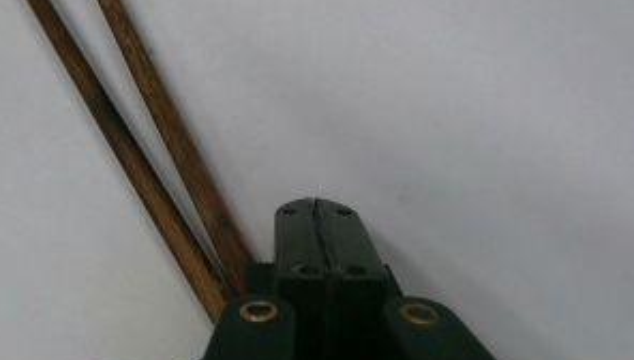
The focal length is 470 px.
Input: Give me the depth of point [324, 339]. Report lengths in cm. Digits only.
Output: 8
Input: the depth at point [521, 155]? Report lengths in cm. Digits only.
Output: 13
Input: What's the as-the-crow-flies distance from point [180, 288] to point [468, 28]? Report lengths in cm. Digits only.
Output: 11
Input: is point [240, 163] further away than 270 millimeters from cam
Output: no
